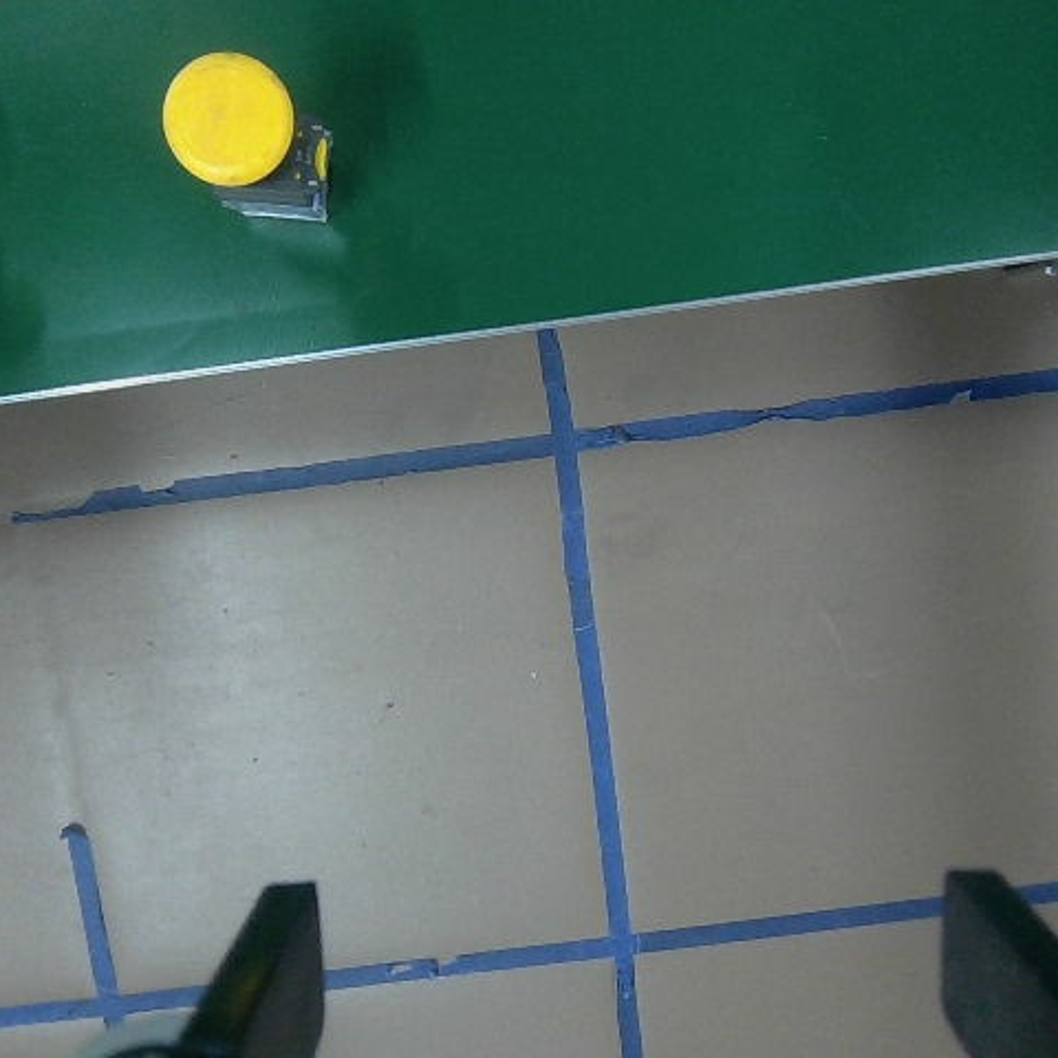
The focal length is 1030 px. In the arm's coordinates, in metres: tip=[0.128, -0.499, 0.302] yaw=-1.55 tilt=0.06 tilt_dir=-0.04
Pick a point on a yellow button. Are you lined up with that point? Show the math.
Yellow button: pixel (228, 111)
Spot straight below the gripper: (575, 619)
Offset right in the image ≈ -0.108 m
Offset up in the image ≈ 0.180 m
Image right, in the arm's axes = (cos(yaw), sin(yaw)) = (cos(-1.55), sin(-1.55)) = (0.021, -1.000)
Image up, in the arm's axes = (-sin(yaw), cos(yaw)) = (1.000, 0.021)
Move = offset right · image right + offset up · image up = -0.108 · (0.021, -1.000) + 0.180 · (1.000, 0.021) = (0.178, 0.112) m
New position = tip + move = (0.128, -0.499) + (0.178, 0.112) = (0.306, -0.387) m
Distance to move = √(0.178² + 0.112²) = 0.210 m
Lined up (within 0.02 m)? 0.210 ≥ 0.02, so no
